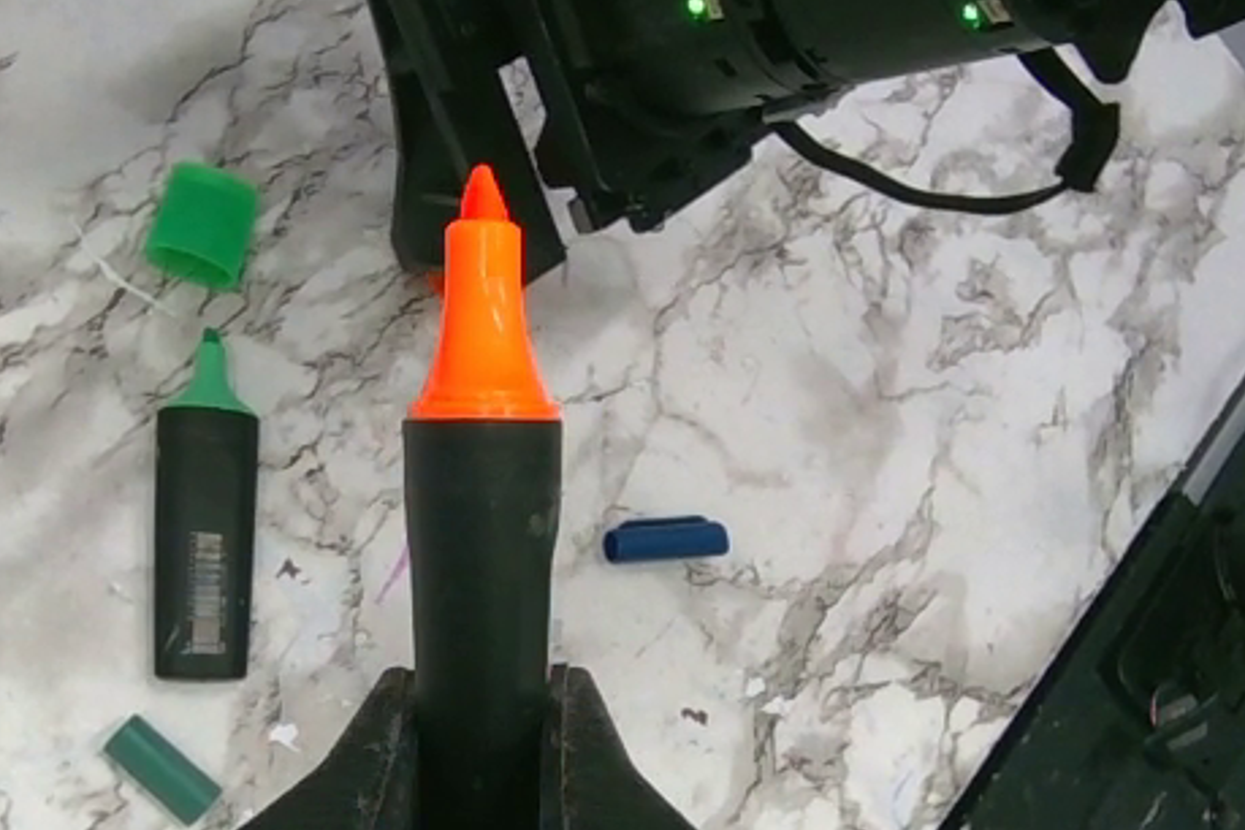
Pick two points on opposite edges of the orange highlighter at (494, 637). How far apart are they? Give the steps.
Physical span ≈ 1.4 cm
Edges: (413, 637), (546, 637)
Span in the image = 546 − 413 = 133 px
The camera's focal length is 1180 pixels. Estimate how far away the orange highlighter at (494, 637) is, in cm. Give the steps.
Distance = focal length × physical span / span in the image = 1180 × 1.4 / 133 = 12.4 cm
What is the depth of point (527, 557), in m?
0.118
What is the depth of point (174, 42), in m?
0.362
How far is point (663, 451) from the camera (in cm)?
40.0
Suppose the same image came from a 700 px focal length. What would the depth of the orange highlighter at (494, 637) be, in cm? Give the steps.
Distance = focal length × physical span / span in the image = 700 × 1.4 / 133 = 7.4 cm
